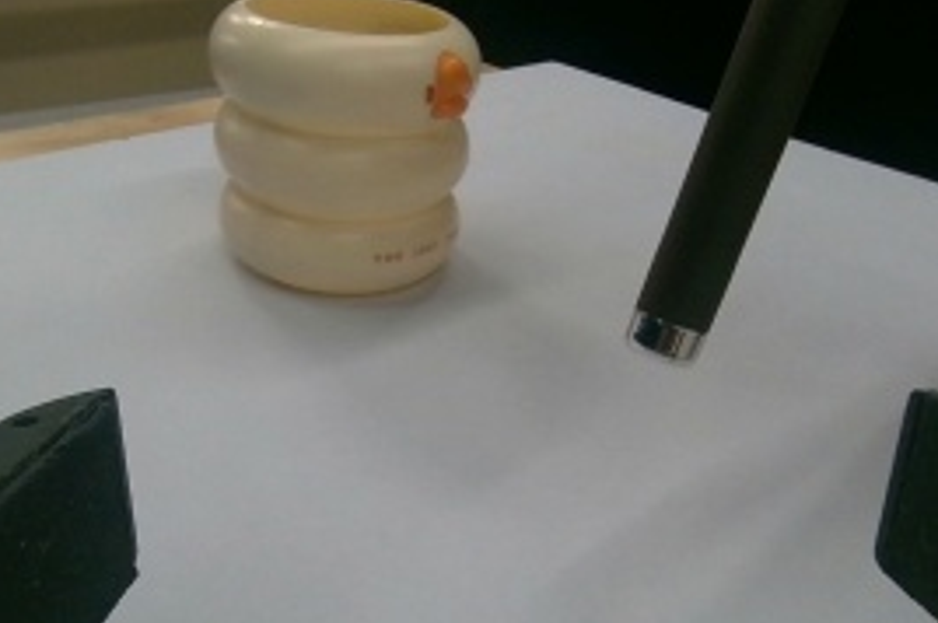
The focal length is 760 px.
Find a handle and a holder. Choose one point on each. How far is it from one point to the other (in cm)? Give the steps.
Handle: pixel (729, 162), depth ~ 17.3 cm
Holder: pixel (341, 141), depth ~ 27.4 cm
Gap across the image ~ 10.7 cm
Depth gap = 27.4 - 17.3 = 10.1 cm
Distance = sqrt(gap across the image**2 + depth gap**2) = sqrt(10.7**2 + 10.1**2) = 14.7 cm
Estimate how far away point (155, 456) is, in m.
0.23
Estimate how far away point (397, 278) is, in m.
0.31
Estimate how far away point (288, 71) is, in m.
0.26
